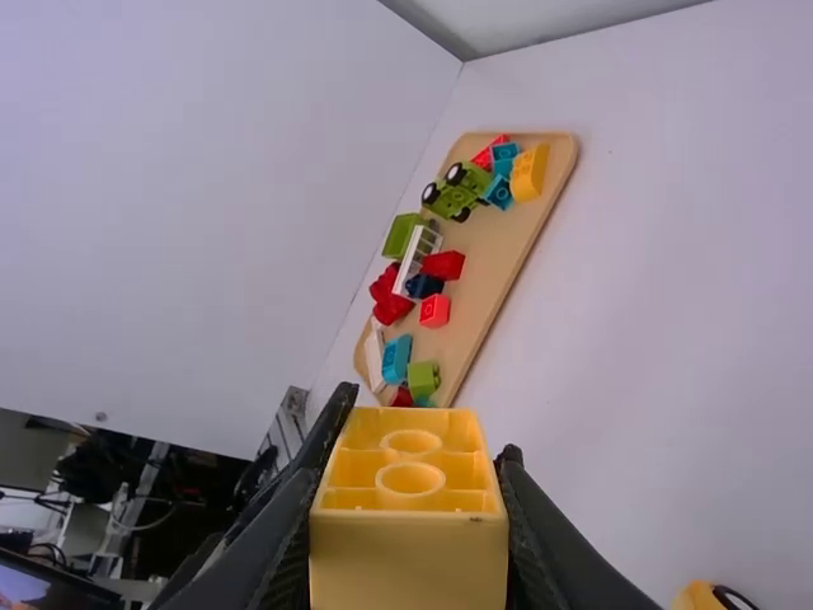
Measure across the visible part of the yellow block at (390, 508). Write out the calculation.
Real span ≈ 3.0 cm
Opposite edges: (311, 508), (504, 508)
Span in the image = 504 − 311 = 193 px
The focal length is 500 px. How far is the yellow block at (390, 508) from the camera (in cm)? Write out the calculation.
Distance from the camera = focal length × real span / span in the image = 500 × 3.0 / 193 = 7.8 cm
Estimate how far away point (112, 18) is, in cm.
63.1
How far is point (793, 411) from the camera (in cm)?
27.7
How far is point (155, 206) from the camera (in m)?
0.72
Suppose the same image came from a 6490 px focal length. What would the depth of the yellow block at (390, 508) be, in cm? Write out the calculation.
Distance from the camera = focal length × real span / span in the image = 6490 × 3.0 / 193 = 100.9 cm
